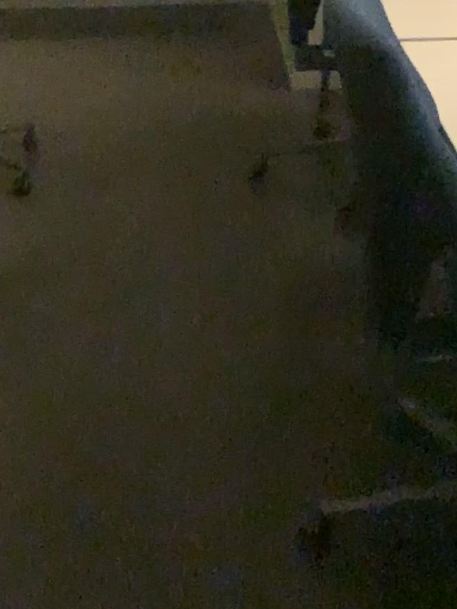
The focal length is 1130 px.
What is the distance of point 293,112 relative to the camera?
4.05 m

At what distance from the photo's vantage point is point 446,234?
166 cm

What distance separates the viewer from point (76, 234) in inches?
125

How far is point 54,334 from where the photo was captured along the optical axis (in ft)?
8.91

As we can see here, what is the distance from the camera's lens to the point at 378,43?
1569 millimetres

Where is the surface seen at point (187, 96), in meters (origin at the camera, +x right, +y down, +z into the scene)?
(-0.15, -0.78, 4.19)

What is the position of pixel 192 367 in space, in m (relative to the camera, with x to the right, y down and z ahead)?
(-0.08, 0.14, 2.60)

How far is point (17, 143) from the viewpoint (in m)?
3.71

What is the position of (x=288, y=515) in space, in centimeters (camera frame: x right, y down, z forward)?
(11, 39, 215)

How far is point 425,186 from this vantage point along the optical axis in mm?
1662

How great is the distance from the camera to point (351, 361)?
261cm

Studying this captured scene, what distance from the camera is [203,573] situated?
2013 millimetres
